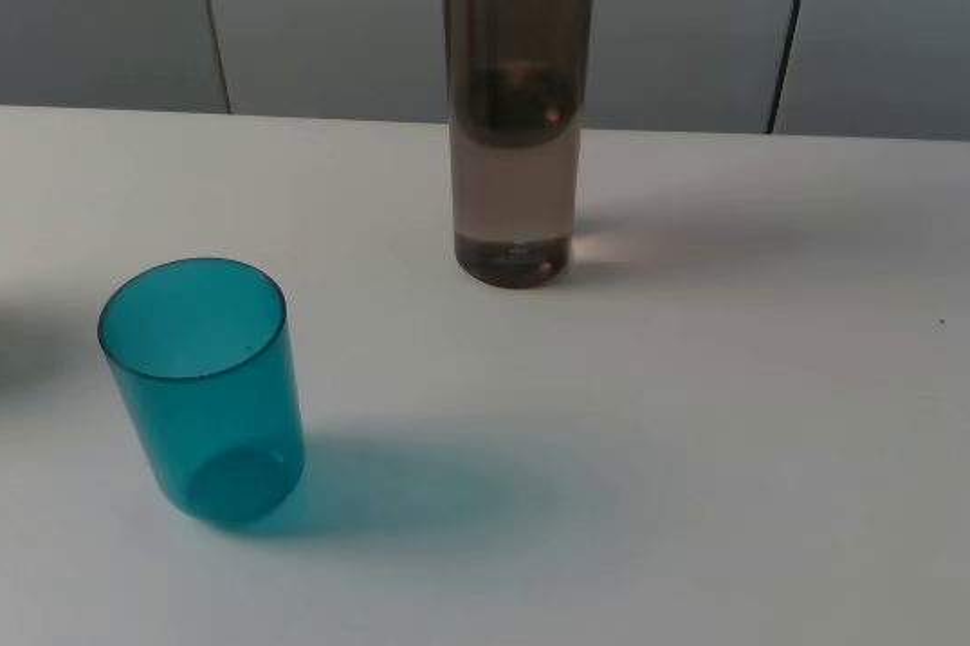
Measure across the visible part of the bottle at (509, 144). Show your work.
Real size ≈ 6.0 cm
Edge pixels: (451, 144), (577, 144)
Apparent size = 577 - 451 = 126 px
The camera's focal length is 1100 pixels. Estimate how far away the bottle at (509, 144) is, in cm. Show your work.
Depth = focal length · real size / apparent size = 1100 · 6.0 / 126 = 52.4 cm
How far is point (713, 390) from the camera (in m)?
0.524
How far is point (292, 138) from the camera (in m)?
0.665
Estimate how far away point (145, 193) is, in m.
0.625
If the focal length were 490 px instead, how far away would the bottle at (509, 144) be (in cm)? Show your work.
Depth = focal length · real size / apparent size = 490 · 6.0 / 126 = 23.3 cm
